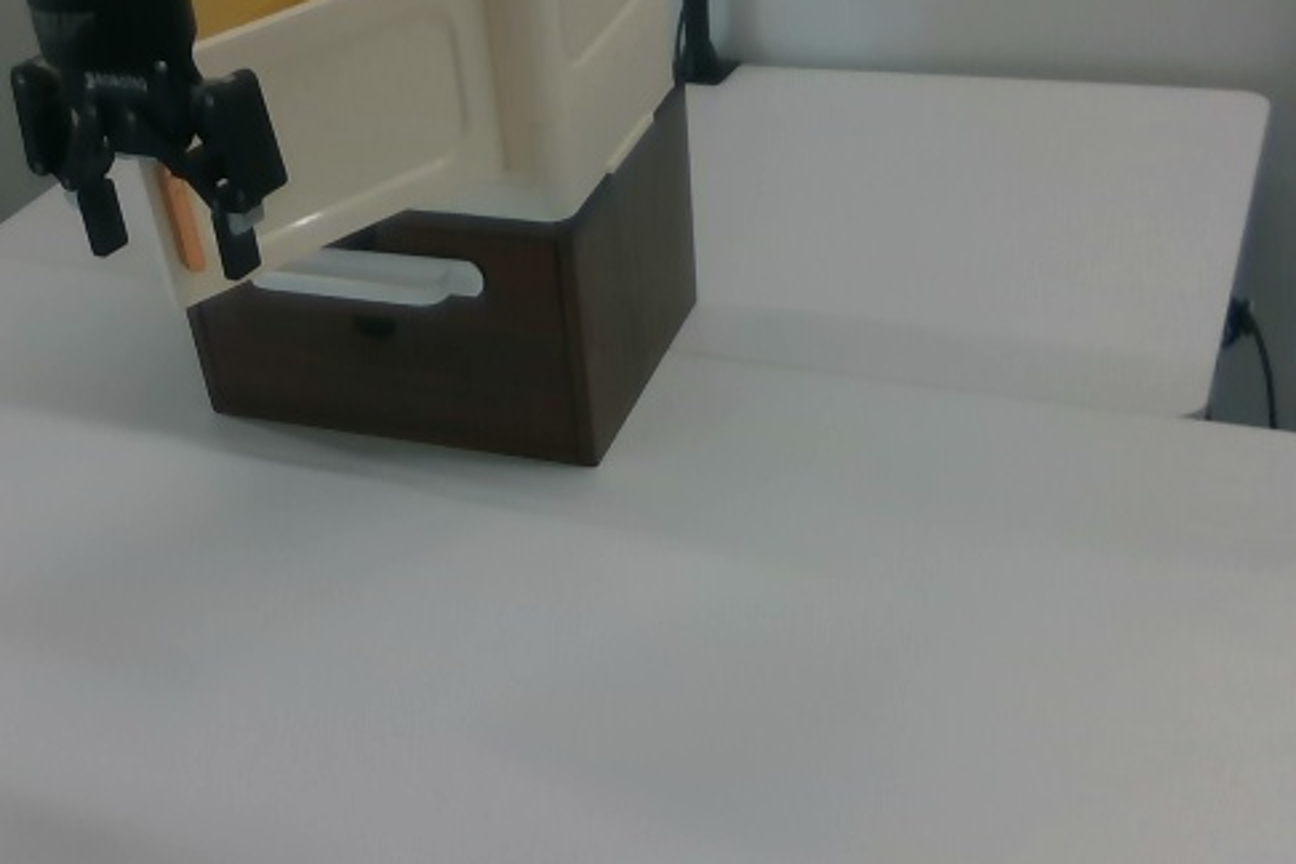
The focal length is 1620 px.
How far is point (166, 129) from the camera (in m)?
0.779
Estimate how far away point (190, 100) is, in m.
0.770
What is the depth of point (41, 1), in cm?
74.7
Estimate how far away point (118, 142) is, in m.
0.804
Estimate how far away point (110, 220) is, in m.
0.857
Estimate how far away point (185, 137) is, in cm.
79.0
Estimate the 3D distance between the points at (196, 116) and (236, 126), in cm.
4.0
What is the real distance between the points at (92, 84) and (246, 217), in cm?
9.9
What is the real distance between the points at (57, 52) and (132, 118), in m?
0.046
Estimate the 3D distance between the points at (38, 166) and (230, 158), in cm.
13.4
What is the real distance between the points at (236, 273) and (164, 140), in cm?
7.5
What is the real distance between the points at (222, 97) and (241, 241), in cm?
7.9
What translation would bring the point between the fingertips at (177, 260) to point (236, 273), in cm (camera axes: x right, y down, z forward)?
3.5, 1.0, -3.4
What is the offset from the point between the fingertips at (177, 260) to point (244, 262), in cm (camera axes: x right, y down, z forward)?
4.0, 0.5, -3.6
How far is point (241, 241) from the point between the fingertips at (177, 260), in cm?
5.8
